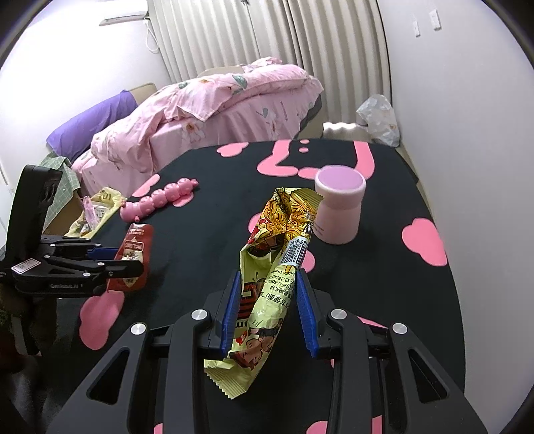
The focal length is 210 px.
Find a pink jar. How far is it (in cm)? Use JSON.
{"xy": [339, 204], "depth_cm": 17.6}
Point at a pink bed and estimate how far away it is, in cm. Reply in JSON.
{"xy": [217, 103], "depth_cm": 47.7}
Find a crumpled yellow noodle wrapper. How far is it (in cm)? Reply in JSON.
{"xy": [274, 267], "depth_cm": 12.2}
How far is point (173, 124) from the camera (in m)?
0.608
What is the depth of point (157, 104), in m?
0.630
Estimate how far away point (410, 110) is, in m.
1.042
